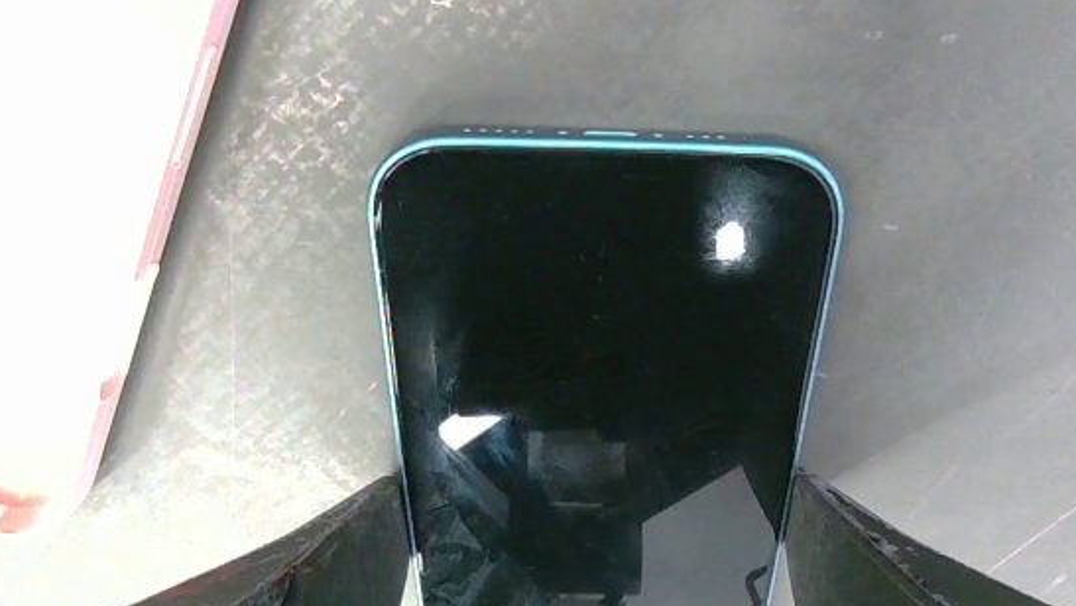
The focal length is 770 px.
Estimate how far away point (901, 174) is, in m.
0.118
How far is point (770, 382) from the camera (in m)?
0.133
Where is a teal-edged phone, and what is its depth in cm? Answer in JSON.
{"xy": [600, 357], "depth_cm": 12.9}
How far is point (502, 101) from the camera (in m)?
0.111
